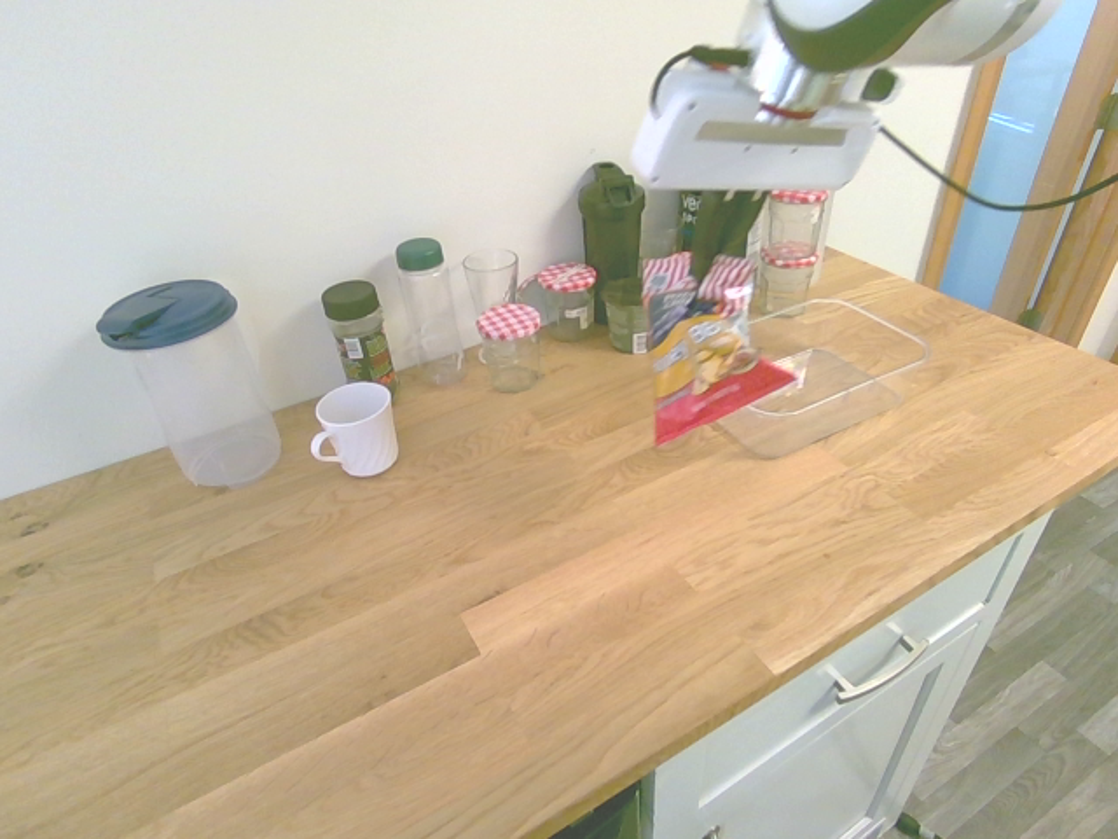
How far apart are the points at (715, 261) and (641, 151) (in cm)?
13.6
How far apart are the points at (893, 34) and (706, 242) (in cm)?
26.4
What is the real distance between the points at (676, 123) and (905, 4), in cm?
18.3
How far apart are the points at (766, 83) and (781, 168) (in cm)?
8.5
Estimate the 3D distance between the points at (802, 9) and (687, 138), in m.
0.154
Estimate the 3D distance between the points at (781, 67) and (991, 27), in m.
0.128
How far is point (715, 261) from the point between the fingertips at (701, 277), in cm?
2.7
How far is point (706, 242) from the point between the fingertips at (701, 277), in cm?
4.6
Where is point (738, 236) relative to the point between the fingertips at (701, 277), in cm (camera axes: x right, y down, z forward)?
2.4, -2.7, -3.7
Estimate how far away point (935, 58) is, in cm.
37.9
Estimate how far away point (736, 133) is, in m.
0.508
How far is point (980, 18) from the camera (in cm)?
35.6
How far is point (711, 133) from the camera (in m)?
0.500
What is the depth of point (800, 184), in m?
0.564
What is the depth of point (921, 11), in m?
0.316
